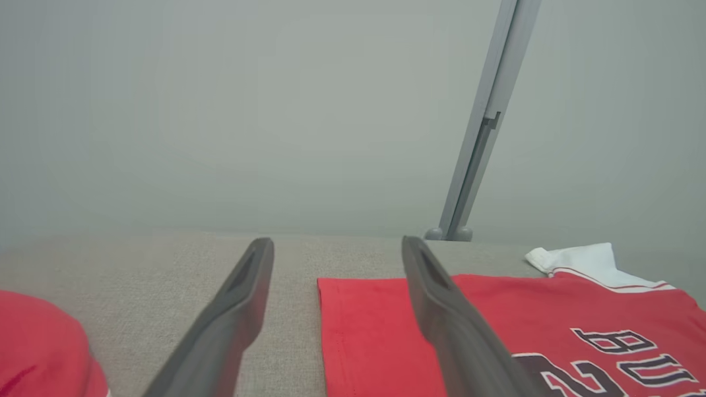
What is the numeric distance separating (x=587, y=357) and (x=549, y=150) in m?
0.555

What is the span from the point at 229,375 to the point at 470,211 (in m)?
0.747

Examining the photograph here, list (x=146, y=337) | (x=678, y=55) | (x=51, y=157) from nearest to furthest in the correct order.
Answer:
1. (x=146, y=337)
2. (x=51, y=157)
3. (x=678, y=55)

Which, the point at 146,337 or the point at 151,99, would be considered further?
the point at 151,99

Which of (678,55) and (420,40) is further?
(678,55)

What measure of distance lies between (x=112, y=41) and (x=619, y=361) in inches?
29.49

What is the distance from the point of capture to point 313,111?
1.961 feet

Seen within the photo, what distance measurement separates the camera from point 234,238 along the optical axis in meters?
0.389

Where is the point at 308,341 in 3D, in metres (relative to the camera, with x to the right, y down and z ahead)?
(-0.034, 0.110, 0.240)

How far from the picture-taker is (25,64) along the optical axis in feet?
1.618

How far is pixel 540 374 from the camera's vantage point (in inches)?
8.96

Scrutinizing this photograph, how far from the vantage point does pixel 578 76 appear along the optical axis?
64.6cm

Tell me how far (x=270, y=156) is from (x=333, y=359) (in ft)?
1.519

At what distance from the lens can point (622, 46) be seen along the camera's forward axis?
2.062 ft

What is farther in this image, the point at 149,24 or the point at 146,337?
the point at 149,24

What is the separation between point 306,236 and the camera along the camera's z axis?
40.4 centimetres

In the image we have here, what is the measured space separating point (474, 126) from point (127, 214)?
2.332 feet

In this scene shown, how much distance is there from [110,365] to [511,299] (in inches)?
12.90

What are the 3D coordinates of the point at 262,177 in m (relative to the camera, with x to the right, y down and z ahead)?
(-0.177, -0.040, 0.632)

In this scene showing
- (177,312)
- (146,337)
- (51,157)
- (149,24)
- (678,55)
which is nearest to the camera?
(146,337)

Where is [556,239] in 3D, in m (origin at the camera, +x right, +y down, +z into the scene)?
(0.505, 0.101, 0.806)

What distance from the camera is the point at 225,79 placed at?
0.554m

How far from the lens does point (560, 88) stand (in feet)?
2.136
